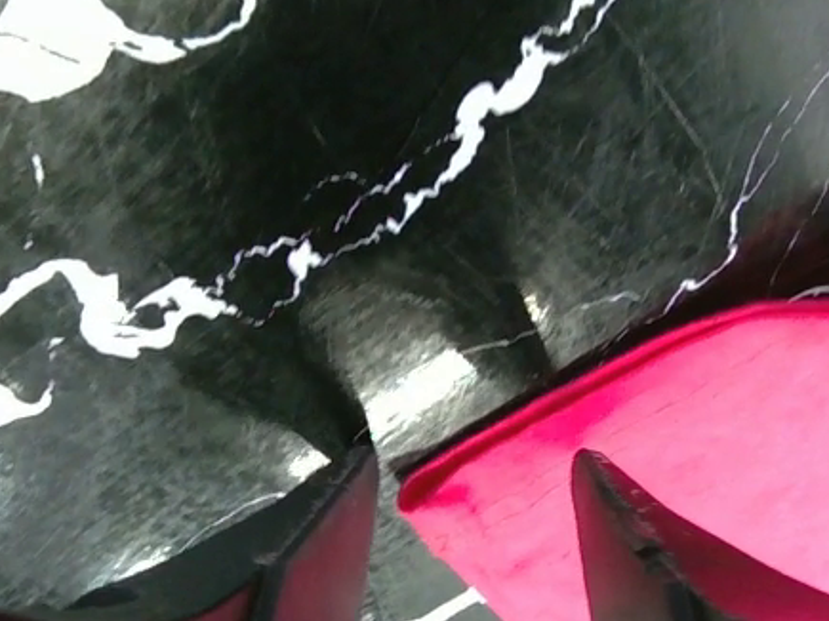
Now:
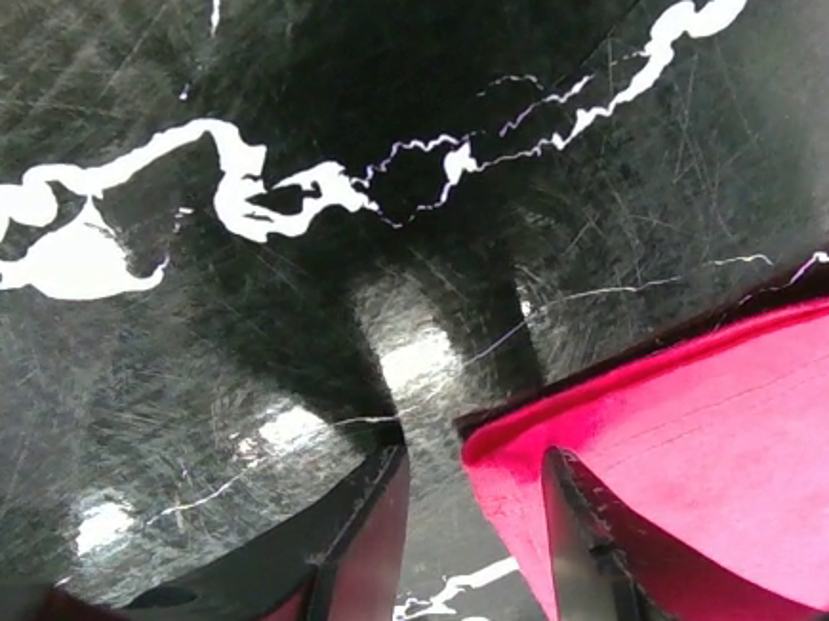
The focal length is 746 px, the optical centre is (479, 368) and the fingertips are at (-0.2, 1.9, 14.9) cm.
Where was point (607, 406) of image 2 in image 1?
[530, 438]
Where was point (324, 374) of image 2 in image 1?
[227, 461]
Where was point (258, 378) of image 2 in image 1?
[164, 473]
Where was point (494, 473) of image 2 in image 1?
[431, 514]
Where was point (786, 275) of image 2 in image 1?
[658, 306]
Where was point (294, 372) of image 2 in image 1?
[197, 463]
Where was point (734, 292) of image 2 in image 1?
[610, 330]
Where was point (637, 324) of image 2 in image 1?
[519, 373]
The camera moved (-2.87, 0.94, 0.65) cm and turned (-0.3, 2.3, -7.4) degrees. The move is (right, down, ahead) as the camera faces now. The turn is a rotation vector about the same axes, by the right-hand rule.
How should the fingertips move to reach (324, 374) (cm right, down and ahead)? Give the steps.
Same point in image 1: (227, 461)
Lens distortion: small
With the camera's turn undone = (227, 461) rotated by (0.3, -2.3, 7.4) degrees = (184, 423)
Disparity in x = 184 − 324 = -140 px
Pixels from centre = 184 − 479 = -295 px
Depth = (focal length × move right − pixels from centre × move ahead) / disparity = (746 × (-2.87) − (-295) × 0.65) / (-140) = (-2141.02 − (-191.75)) / (-140) = -1949.27 / (-140) = 13.9 cm
Right of the camera = (x − centre x) × depth / focal length = (324 − 479) × 13.9 / 746 = -2.9 cm
Down from the camera = (y − centre y) × depth / focal length = (374 − 368) × 13.9 / 746 = 0.1 cm
From the fingertips = (right, down, depth) − fingertips = (-2.9, 0.1, 13.9) − (-0.2, 1.9, 14.9) = (-2.7, -1.8, -1.0) cm
Between the fingers? no
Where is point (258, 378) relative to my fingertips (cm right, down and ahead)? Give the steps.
Same point in image 1: (164, 473)
Lens distortion: small
With the camera's turn undone = (164, 473) rotated by (0.3, -2.3, 7.4) degrees = (117, 427)
Disparity in x = 117 − 258 = -141 px
Pixels from centre = 117 − 479 = -362 px
Depth = (focal length × move right − pixels from centre × move ahead) / disparity = (746 × (-2.87) − (-362) × 0.65) / (-141) = (-2141.02 − (-235.3)) / (-141) = -1905.72 / (-141) = 13.5 cm
Right of the camera = (x − centre x) × depth / focal length = (258 − 479) × 13.5 / 746 = -4.0 cm
Down from the camera = (y − centre y) × depth / focal length = (378 − 368) × 13.5 / 746 = 0.2 cm
From the fingertips = (right, down, depth) − fingertips = (-4.0, 0.2, 13.5) − (-0.2, 1.9, 14.9) = (-3.8, -1.7, -1.4) cm
Between the fingers? no
